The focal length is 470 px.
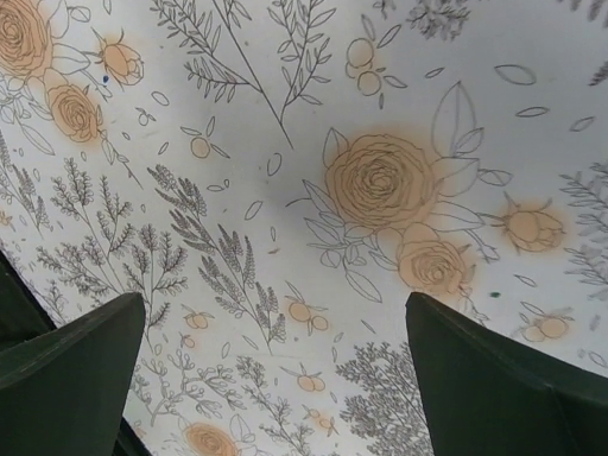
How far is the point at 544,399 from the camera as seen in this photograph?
0.07 m

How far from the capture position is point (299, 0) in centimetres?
15.9

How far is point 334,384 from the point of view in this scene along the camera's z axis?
24.1cm

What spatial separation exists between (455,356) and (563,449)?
0.134 ft

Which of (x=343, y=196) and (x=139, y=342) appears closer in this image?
(x=139, y=342)

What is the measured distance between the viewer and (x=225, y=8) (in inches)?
6.59

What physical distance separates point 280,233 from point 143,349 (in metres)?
0.13

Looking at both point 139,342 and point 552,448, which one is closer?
point 552,448

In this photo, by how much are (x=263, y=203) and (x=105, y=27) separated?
95 mm

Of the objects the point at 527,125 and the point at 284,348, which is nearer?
the point at 527,125

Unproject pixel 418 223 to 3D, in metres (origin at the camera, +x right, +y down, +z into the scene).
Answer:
(0.044, -0.002, 0.184)

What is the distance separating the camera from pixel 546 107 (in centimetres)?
15.3

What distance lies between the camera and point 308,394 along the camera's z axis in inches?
9.85

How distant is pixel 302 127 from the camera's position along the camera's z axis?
18.0cm

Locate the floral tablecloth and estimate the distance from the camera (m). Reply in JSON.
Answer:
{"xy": [374, 70], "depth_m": 0.163}

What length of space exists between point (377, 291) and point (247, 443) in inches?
6.02

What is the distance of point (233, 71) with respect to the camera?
17.8 centimetres

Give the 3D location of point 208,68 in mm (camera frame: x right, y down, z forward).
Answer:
(-37, -62, 180)
